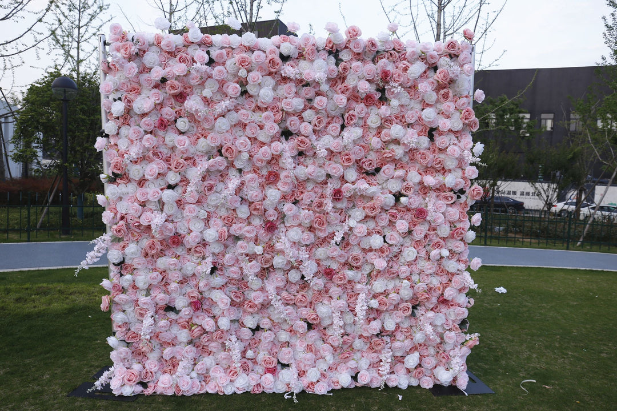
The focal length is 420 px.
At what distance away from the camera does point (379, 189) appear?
3.40 metres

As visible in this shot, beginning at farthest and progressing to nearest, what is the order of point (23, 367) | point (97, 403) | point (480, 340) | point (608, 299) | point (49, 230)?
point (49, 230) > point (608, 299) > point (480, 340) > point (23, 367) > point (97, 403)

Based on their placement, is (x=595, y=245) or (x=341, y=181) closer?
(x=341, y=181)

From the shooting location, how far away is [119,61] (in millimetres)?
3150

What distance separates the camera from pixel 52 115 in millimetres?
12008

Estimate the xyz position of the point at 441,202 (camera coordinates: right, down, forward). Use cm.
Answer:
(109, -2, 343)

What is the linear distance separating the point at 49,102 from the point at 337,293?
11972mm

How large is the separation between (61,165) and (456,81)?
1156 centimetres

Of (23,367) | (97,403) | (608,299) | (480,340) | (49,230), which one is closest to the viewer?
(97,403)

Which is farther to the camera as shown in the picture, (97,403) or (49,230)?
(49,230)

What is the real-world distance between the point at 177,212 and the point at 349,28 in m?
1.99

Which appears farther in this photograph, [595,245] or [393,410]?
[595,245]

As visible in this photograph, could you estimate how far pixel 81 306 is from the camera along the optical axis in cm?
538

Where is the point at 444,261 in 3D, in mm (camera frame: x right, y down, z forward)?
(1143, 469, 3508)

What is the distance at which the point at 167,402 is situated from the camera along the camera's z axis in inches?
126

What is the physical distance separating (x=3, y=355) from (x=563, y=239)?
12.4 metres

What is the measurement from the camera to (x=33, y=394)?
10.7 feet

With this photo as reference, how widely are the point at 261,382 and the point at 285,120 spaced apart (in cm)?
213

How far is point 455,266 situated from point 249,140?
1.99 m

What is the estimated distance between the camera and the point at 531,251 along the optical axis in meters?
10.8

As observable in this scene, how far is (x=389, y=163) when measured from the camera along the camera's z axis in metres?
3.44

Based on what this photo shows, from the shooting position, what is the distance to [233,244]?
3385mm

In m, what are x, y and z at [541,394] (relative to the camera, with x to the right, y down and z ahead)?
(1.98, 1.61, 3.54)
